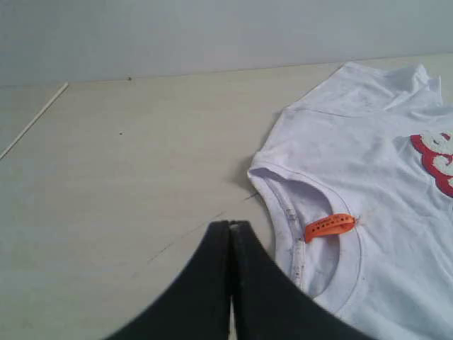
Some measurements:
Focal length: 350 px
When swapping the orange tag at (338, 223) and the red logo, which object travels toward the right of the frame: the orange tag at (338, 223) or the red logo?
The orange tag.
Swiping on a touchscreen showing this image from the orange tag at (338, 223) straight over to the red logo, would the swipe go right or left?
Right.
